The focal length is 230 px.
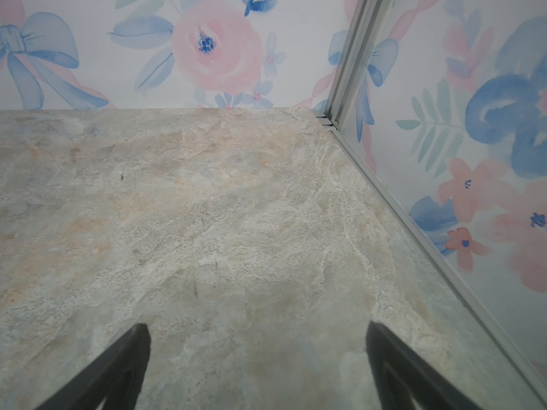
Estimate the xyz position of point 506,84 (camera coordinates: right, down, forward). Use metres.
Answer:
(0.231, -0.113, 0.246)

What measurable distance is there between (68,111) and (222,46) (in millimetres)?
251

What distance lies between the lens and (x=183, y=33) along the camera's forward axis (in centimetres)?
33.6

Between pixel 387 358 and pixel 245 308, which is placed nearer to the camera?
pixel 387 358

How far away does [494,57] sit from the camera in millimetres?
253

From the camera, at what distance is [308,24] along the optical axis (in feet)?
1.24

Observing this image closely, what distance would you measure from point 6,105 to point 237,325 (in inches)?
18.32

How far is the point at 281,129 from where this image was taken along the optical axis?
1.250ft

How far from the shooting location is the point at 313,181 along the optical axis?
307 mm

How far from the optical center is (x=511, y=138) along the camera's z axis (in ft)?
0.81

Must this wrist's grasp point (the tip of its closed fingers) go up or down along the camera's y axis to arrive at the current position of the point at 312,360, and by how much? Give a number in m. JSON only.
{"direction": "down", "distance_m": 0.057}

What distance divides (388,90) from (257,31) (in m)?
0.23

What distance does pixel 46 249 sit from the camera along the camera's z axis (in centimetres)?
18.8

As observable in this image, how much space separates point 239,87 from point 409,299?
389 mm

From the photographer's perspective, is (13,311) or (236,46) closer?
(13,311)

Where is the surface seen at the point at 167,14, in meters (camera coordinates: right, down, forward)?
(-0.151, -0.254, 0.316)

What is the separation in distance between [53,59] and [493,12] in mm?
539

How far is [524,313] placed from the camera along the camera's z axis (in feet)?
0.82

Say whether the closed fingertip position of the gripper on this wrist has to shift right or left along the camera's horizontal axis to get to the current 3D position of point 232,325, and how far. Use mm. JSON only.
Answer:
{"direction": "left", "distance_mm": 25}

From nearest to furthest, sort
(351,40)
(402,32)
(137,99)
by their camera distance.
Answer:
(402,32)
(137,99)
(351,40)

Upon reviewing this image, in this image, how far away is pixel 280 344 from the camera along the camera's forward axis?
0.17 metres

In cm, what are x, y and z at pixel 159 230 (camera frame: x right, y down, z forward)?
(-11.3, 2.4, 22.0)

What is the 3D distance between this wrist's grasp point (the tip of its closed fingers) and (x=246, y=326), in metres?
0.09

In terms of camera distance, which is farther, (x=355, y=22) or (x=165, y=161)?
(x=355, y=22)

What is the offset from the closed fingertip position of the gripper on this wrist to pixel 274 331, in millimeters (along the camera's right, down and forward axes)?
(7, 42, 85)

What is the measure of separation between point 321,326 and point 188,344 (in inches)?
4.07

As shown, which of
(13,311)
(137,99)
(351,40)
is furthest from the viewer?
(351,40)
